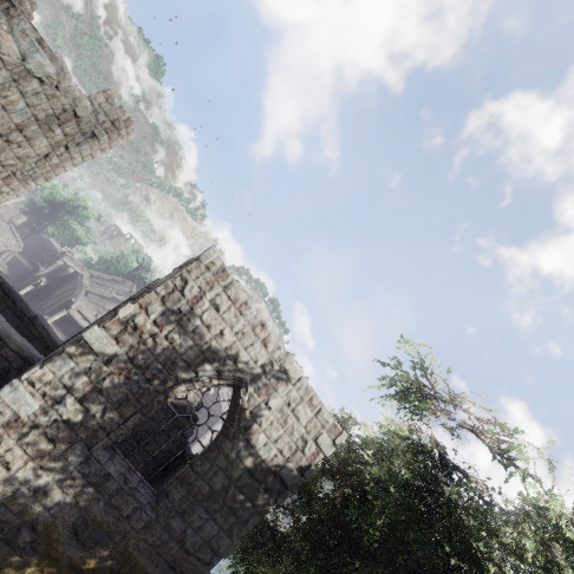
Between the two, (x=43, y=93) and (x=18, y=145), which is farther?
(x=18, y=145)

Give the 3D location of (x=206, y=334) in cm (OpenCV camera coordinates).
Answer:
(-185, 111, 863)

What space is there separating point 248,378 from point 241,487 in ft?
8.40

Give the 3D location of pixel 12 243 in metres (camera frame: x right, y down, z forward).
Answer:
(-25.26, -3.90, 34.85)

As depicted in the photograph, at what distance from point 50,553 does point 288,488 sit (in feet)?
16.7

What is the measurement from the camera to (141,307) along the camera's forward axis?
811 centimetres

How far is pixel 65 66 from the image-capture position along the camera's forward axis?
9.24 metres

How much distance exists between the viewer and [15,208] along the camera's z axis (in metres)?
34.1

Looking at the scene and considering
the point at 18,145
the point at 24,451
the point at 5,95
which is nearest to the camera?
the point at 24,451

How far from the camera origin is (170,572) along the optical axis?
824cm

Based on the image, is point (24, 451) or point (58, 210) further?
point (58, 210)

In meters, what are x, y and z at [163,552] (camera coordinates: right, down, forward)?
(-2.70, 5.82, 8.19)

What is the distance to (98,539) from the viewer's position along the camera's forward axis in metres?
7.72

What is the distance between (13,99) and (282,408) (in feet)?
31.2

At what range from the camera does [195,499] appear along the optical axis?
334 inches

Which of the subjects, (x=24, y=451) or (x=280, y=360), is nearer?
(x=24, y=451)

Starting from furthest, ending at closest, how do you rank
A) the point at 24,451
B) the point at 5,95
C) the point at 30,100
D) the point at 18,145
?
the point at 18,145 > the point at 30,100 > the point at 5,95 > the point at 24,451

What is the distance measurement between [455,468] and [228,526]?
545 centimetres

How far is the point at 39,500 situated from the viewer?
7.35 metres

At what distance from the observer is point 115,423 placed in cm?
788

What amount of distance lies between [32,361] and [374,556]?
874 centimetres

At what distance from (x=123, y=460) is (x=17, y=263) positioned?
4494cm

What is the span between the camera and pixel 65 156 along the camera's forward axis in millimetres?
11913
